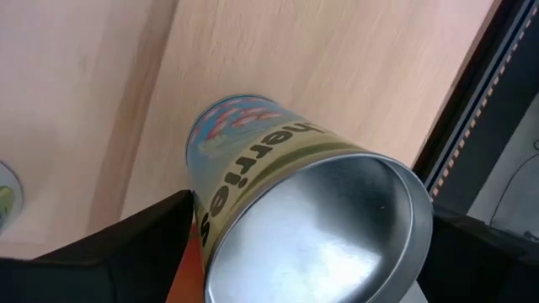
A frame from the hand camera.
Query: The gripper tips — how far from the black rail at pixel (x=472, y=127)? Round it.
Result: 25 centimeters.
